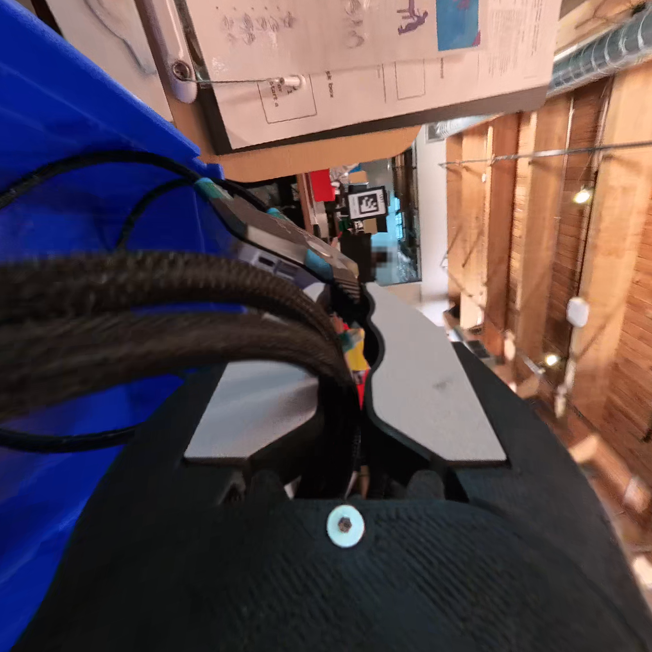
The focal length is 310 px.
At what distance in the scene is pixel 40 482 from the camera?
20.0cm

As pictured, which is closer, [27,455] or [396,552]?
[396,552]

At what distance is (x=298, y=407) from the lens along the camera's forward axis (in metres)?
0.076

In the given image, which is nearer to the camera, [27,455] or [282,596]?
[282,596]

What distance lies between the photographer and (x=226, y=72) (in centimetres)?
22.2

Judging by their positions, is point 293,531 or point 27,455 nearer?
point 293,531

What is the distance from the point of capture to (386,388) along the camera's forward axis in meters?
0.079

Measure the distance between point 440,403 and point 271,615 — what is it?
0.165ft

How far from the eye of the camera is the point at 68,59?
12.6 centimetres

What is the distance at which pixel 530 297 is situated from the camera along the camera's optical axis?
4229 millimetres

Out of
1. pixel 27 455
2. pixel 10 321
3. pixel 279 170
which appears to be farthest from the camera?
pixel 279 170

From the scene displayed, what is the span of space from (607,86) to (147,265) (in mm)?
4384

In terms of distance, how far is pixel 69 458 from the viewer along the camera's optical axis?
219 millimetres

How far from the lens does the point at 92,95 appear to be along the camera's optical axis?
148mm

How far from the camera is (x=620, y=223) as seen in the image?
2596mm

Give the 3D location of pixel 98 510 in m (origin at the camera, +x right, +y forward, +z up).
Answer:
(-0.039, 0.060, -0.032)

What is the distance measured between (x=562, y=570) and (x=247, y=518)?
0.156 feet

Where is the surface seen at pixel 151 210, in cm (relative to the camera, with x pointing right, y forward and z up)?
(-14.2, 26.3, 9.7)

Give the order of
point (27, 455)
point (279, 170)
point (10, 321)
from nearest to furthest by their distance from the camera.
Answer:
point (10, 321)
point (27, 455)
point (279, 170)

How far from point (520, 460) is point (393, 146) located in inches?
12.73

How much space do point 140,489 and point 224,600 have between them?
0.027 metres

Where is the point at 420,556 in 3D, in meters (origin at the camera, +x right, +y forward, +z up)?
(0.014, 0.048, -0.034)

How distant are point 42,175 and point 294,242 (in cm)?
14.7
